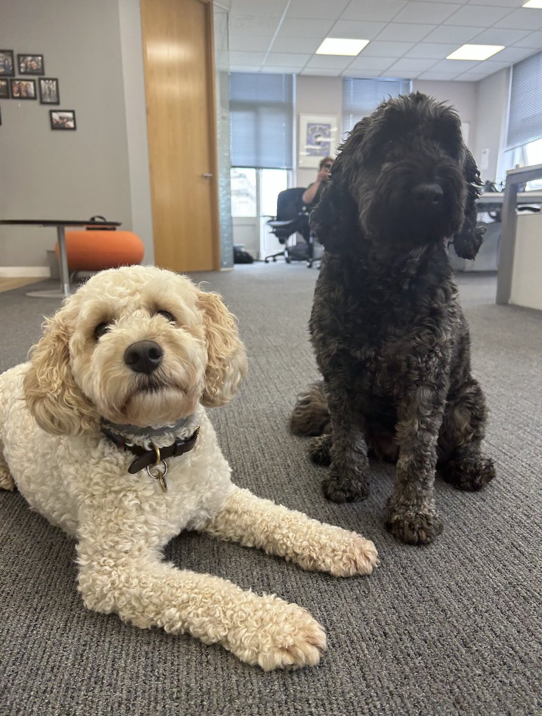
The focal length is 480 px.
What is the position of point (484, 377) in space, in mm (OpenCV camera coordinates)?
(1010, 92, 2291)

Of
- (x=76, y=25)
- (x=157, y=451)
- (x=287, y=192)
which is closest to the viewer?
(x=157, y=451)

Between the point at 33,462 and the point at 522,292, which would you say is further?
the point at 522,292

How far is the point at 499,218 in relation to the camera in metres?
7.46

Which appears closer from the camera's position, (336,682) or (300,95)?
(336,682)

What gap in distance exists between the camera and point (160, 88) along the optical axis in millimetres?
6188

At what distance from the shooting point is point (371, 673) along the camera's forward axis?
78 cm

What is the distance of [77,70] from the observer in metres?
5.88

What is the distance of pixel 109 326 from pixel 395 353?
66 centimetres

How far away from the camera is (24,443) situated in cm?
113

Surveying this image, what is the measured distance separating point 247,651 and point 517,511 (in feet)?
2.68

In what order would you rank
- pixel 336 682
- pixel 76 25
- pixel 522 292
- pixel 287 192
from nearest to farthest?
1. pixel 336 682
2. pixel 522 292
3. pixel 76 25
4. pixel 287 192

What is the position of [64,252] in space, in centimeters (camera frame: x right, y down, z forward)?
(-194, -99, 456)

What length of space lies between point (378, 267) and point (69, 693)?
1.04 metres

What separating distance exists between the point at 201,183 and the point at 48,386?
21.8ft

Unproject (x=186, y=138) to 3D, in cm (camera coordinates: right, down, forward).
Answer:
(-116, -302, 665)

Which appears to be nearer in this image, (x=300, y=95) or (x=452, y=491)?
(x=452, y=491)

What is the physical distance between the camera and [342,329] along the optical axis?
122cm

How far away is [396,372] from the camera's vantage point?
1.18m

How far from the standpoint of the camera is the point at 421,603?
37.0 inches

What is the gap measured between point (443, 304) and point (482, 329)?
232 cm

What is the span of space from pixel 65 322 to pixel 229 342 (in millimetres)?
323

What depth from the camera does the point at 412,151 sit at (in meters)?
1.17
